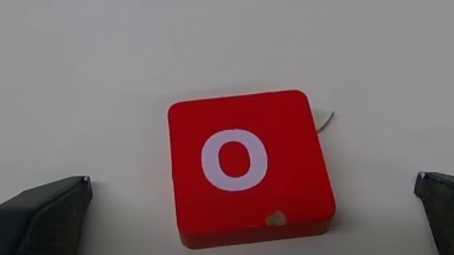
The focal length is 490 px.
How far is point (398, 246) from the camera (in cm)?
10.6
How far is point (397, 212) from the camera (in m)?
0.110
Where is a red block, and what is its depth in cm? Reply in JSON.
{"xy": [251, 182], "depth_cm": 10.3}
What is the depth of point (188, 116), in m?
0.111
